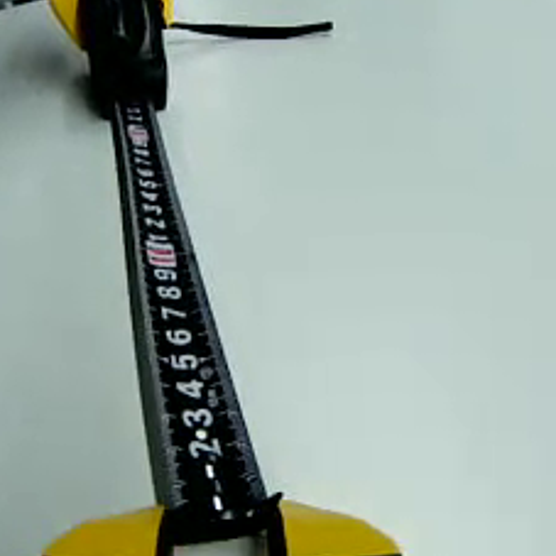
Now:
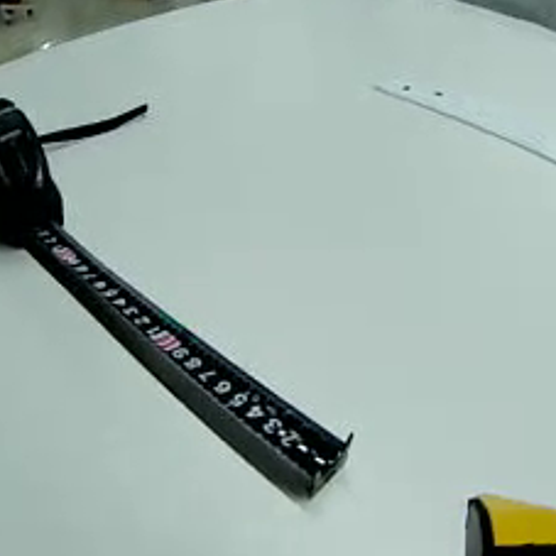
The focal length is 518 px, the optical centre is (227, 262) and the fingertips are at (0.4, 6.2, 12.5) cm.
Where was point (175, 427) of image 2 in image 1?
[111, 355]
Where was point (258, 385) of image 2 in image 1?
[220, 358]
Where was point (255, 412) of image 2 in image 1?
[191, 390]
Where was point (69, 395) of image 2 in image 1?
[37, 276]
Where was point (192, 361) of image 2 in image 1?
[170, 289]
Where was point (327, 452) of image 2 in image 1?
[235, 492]
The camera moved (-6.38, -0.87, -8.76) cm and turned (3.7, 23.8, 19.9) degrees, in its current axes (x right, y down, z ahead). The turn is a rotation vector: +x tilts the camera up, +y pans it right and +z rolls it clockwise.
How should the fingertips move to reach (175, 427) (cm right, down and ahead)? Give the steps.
In image 1: (111, 355)
Lens distortion: small
Without the rotation = (111, 355) rotated by (-3.7, -23.8, -19.9) degrees = (-96, 495)
Parallax in x = -96 - 175 = -271 px
Pixels from centre = -96 - 227 = -323 px
Depth = (focal length × move right - pixels from centre × move ahead) / parallax = (518 × (-6.38) - (-323) × (-8.76)) / (-271) = (-3304.84 - 2829.48) / (-271) = -6134.32 / (-271) = 22.6 cm
Right of the camera ≈ -2.4 cm
Down from the camera ≈ 7.5 cm
From the fingertips = (right, down, depth) - fingertips = (-2.4, 7.5, 22.6) - (0.4, 6.2, 12.5) = (-2.8, 1.3, 10.1) cm
Between the fingers? no
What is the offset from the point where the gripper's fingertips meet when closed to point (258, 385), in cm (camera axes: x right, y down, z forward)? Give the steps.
In image 1: (220, 358)
Lens distortion: small
Without the rotation = (220, 358) rotated by (-3.7, -23.8, -19.9) degrees = (38, 439)
Parallax in x = 38 - 258 = -220 px
Pixels from centre = 38 - 227 = -189 px
Depth = (focal length × move right - pixels from centre × move ahead) / parallax = (518 × (-6.38) - (-189) × (-8.76)) / (-220) = (-3304.84 - 1655.64) / (-220) = -4960.48 / (-220) = 22.5 cm
Right of the camera ≈ 1.4 cm
Down from the camera ≈ 5.5 cm
From the fingertips = (right, down, depth) - fingertips = (1.4, 5.5, 22.5) - (0.4, 6.2, 12.5) = (1.0, -0.7, 10.0) cm
Between the fingers? no
